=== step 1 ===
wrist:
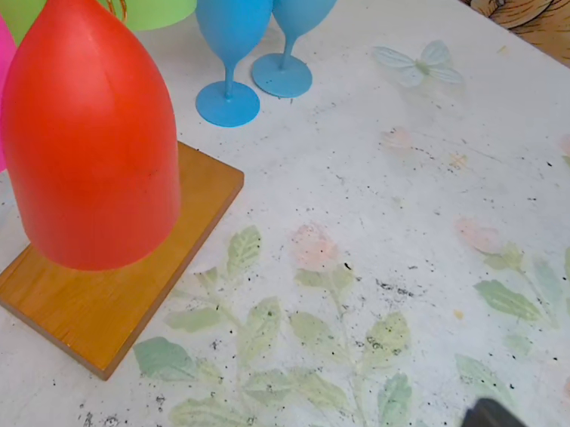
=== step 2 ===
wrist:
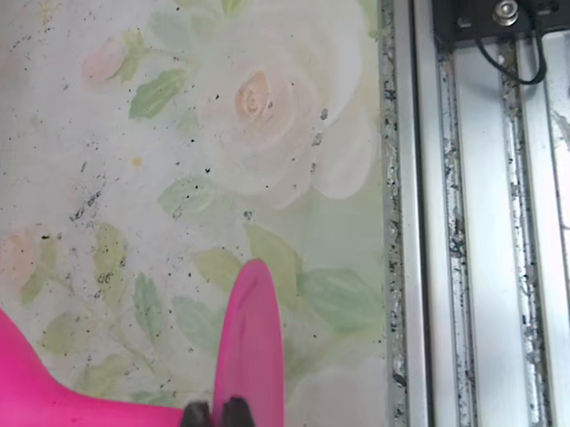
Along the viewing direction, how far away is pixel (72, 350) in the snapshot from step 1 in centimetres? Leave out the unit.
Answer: 37.2
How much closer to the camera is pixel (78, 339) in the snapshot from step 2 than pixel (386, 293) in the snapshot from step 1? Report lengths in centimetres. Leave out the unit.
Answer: 11.0
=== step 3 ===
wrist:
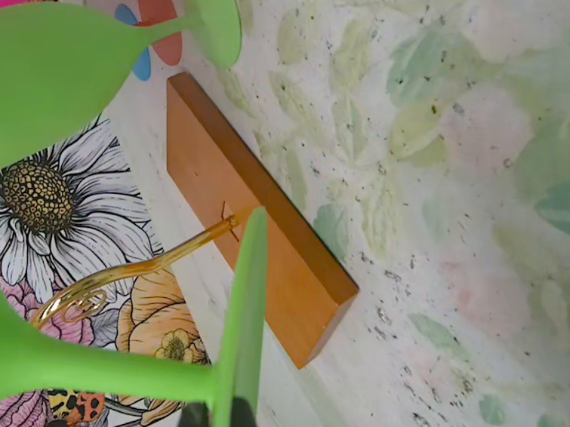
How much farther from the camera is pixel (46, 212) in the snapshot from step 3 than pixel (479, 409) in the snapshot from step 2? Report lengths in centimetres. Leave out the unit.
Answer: 40.1
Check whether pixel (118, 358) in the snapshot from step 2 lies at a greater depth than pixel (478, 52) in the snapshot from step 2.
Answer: yes
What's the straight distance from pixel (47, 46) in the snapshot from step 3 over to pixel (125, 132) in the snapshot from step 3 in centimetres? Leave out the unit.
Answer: 40.5
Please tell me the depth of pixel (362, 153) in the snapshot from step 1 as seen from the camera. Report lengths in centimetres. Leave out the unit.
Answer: 55.7
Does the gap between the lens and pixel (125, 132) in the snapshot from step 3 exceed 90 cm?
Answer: no
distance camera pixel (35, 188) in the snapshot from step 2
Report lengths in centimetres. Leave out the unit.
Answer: 38.4
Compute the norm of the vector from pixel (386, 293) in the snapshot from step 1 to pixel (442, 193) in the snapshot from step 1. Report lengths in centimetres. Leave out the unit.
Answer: 13.4
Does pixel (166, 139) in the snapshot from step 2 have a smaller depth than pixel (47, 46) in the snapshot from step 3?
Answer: no
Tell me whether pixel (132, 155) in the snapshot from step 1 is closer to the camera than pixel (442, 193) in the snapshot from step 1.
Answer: yes
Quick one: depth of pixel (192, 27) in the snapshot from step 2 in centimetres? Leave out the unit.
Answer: 35.1
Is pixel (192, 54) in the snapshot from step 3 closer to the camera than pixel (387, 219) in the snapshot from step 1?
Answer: yes
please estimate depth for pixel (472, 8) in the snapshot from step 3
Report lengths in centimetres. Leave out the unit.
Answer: 19.0
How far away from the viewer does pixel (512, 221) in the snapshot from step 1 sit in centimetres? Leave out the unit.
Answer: 52.8
